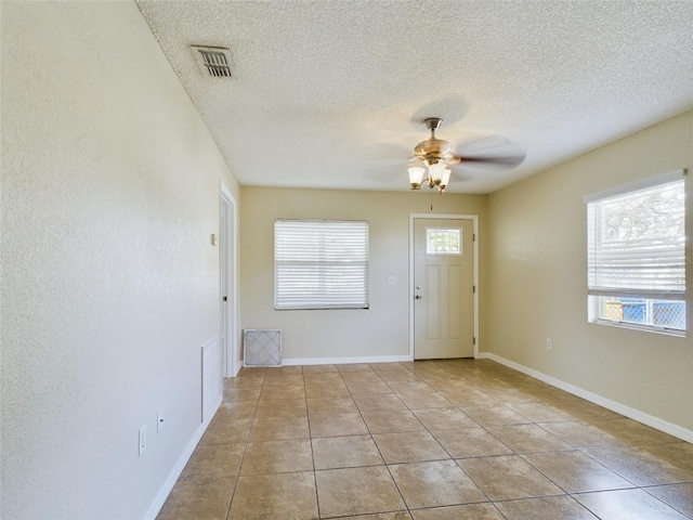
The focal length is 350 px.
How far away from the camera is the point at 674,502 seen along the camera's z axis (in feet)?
6.34

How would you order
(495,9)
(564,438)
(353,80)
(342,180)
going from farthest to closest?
(342,180) > (564,438) > (353,80) > (495,9)

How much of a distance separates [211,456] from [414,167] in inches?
101

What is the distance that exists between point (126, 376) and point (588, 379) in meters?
3.90

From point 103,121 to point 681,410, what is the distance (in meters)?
3.97

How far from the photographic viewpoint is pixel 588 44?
1821 millimetres

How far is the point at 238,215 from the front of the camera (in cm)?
466

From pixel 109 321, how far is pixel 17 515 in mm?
625

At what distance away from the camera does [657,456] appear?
2.38m

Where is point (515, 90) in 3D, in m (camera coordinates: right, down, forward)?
(1.09, -1.09, 2.27)

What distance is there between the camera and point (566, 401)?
3438 millimetres

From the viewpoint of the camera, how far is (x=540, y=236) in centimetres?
416

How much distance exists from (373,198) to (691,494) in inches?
161

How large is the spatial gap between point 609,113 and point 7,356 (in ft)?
11.5

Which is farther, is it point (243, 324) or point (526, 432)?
point (243, 324)

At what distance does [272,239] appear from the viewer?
4.84m

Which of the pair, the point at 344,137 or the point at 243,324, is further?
the point at 243,324

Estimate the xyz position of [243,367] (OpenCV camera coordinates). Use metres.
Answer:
(-1.36, 1.41, 4.65)

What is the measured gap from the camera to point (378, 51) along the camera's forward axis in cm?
188

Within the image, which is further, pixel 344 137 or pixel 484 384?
pixel 484 384

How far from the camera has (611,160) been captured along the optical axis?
321 centimetres

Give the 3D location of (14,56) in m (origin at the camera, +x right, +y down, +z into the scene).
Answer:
(-0.84, -0.52, 0.90)

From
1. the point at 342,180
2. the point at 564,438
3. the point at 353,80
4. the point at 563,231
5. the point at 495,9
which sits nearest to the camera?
the point at 495,9
